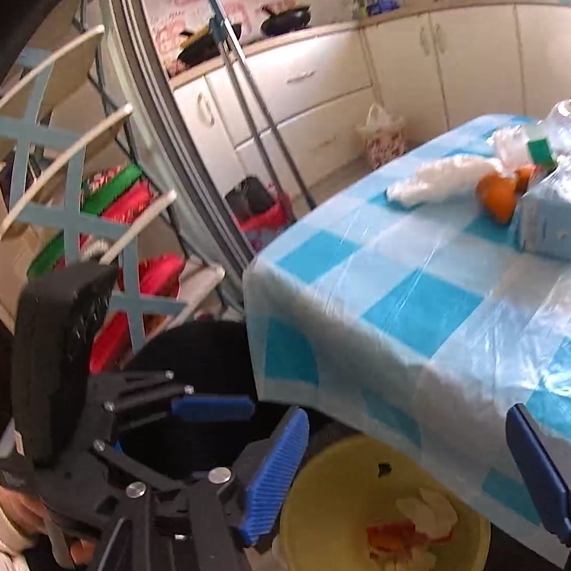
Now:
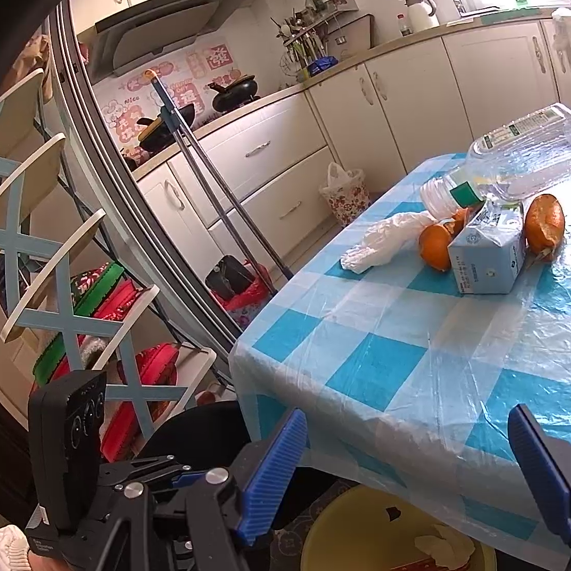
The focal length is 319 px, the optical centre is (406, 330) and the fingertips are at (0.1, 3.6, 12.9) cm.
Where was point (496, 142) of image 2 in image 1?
out of view
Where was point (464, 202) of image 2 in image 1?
[537, 159]
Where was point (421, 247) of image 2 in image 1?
[482, 194]
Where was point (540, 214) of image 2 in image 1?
out of view
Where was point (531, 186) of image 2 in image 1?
out of view
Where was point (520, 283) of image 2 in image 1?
out of view
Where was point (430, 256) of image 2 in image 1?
[494, 204]
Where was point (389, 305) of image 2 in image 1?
[441, 246]
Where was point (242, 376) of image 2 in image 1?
[255, 296]
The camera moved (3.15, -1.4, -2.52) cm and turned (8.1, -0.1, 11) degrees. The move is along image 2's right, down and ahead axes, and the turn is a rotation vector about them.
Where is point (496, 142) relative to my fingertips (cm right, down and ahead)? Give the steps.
Same point in image 1: out of view, so can't triangulate
Estimated depth ≈ 22.0 cm
Right of the camera ≈ 7.3 cm
Down from the camera ≈ -15.3 cm
Offset = (right, down, depth) - fingertips = (7.3, -15.3, 22.0) - (0.1, 3.6, 12.9) = (7.2, -18.9, 9.1) cm
Would closing now pinch that exact spot? no
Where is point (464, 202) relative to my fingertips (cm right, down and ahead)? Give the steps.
Same point in image 1: (537, 159)
Lens distortion: too large to triangulate
Estimated depth ≈ 26.1 cm
Right of the camera ≈ 5.1 cm
Down from the camera ≈ -11.2 cm
Offset = (right, down, depth) - fingertips = (5.1, -11.2, 26.1) - (0.1, 3.6, 12.9) = (5.0, -14.8, 13.2) cm
Would closing now pinch that exact spot? no
